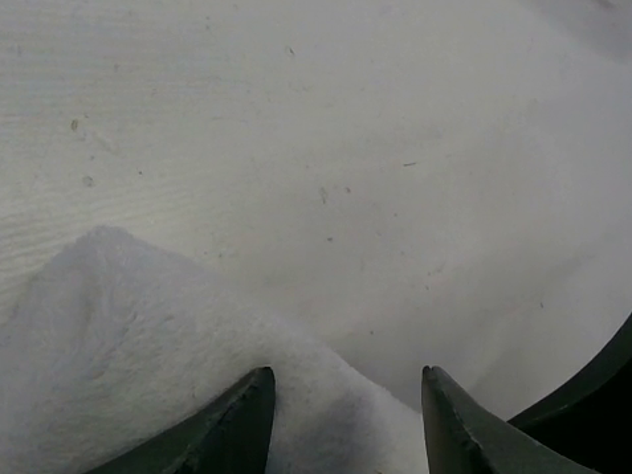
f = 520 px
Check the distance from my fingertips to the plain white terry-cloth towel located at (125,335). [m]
Around 0.065 m.
